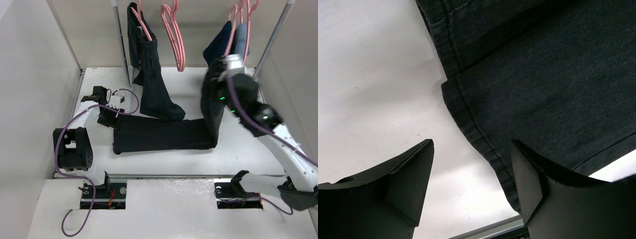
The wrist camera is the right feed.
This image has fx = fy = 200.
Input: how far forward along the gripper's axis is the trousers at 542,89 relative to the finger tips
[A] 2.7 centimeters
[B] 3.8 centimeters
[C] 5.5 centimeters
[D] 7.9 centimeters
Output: C
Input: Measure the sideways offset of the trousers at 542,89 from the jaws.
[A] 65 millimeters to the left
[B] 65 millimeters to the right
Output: B
